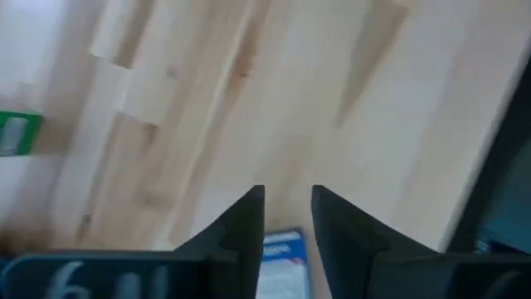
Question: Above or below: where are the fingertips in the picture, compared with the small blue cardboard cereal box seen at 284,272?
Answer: The fingertips appear above the small blue cardboard cereal box seen at 284,272 in the picture.

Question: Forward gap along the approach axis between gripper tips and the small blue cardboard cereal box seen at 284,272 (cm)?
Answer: Close to 7.4 cm.

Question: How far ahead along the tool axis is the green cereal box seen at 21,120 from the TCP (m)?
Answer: The green cereal box seen at 21,120: 0.137 m.

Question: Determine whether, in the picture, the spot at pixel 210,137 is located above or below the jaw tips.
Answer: In the picture, the spot at pixel 210,137 is above the jaw tips.

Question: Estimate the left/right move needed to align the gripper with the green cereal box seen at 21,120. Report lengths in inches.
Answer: Roughly 9.1 in left for the green cereal box seen at 21,120.

